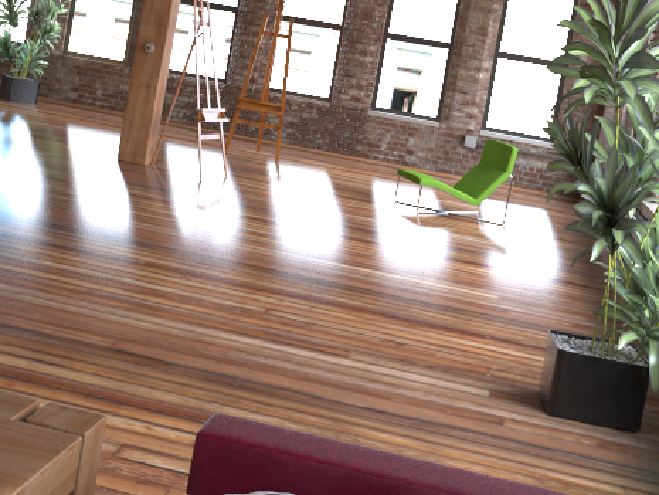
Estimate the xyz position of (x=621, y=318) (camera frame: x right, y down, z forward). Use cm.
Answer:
(135, 32, 598)

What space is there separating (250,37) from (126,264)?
31.9 ft

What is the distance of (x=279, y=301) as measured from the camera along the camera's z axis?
23.8 feet

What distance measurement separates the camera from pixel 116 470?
4.24 meters

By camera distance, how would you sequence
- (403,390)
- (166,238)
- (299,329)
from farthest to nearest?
(166,238), (299,329), (403,390)

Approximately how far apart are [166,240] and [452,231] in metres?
3.71

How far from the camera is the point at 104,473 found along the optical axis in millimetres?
4195

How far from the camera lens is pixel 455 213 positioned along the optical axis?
12.8 meters

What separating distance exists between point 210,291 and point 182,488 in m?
3.02

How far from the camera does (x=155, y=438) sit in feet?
15.1

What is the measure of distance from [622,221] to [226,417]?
3.09 metres

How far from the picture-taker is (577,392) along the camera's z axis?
588cm

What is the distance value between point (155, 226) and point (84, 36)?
9.03m

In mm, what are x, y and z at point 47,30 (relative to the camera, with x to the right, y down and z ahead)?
(-3780, -2884, 16468)

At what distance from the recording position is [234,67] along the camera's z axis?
16.9m

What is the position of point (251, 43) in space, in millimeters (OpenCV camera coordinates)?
(-1050, -2744, 16744)

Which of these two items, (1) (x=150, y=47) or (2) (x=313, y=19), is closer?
(1) (x=150, y=47)

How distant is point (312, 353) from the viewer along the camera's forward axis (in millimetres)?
6217

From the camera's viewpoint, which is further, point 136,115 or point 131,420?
point 136,115

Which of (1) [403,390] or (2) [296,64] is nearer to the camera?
(1) [403,390]

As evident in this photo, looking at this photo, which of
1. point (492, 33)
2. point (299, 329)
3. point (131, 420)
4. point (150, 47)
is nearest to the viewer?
point (131, 420)

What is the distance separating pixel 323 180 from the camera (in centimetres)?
1364

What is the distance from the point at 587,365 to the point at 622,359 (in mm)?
194
